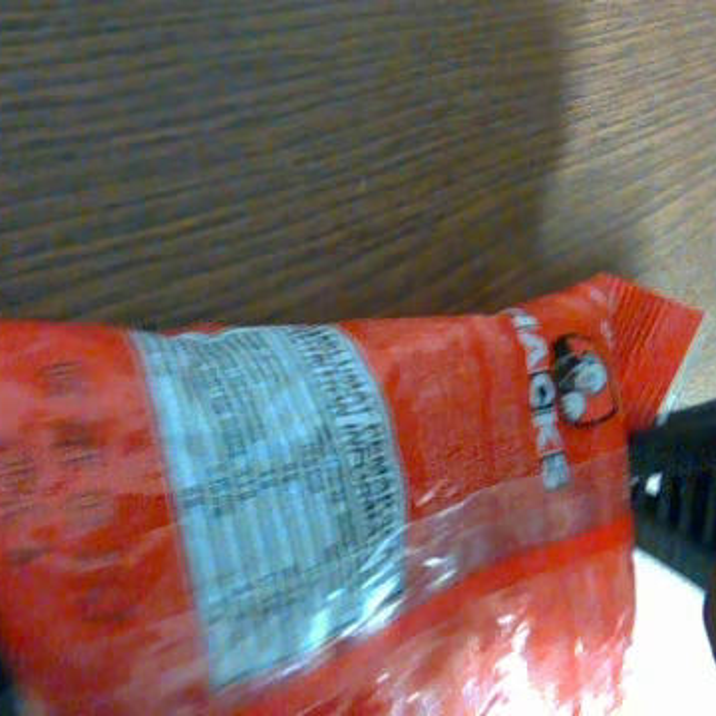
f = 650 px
### Relative to where the hand is now, is the orange pack left or right?
left

